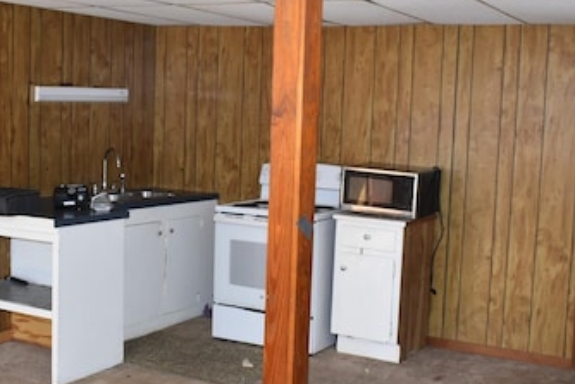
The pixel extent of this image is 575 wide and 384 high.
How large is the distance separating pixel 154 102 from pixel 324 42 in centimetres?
156

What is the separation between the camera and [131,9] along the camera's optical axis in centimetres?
555

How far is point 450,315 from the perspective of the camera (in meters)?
5.82

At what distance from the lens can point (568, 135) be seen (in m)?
5.41

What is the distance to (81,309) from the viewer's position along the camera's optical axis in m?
4.82

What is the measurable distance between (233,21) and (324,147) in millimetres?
1092

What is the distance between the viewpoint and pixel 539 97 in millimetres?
5474

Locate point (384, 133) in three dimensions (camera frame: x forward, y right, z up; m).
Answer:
(5.99, 0.67, 0.40)

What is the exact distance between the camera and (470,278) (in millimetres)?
5761

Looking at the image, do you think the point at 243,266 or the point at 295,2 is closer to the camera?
the point at 295,2

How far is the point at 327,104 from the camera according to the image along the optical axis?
620cm

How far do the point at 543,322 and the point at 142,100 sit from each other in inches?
133

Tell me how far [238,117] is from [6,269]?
6.70 feet

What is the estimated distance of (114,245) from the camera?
16.6ft

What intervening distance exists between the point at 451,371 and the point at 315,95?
10.2 feet

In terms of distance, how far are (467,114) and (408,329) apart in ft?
4.75

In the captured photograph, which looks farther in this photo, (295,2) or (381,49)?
(381,49)

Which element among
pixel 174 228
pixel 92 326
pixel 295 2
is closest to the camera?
pixel 295 2

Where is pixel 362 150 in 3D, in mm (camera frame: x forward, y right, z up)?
(6105, 524, 289)

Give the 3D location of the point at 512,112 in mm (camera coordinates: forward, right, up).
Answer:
(5561, 1433, 505)

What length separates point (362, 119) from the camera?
6.07 metres

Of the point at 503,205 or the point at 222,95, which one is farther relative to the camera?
the point at 222,95

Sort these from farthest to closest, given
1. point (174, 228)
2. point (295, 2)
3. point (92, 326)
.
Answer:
point (174, 228) → point (92, 326) → point (295, 2)
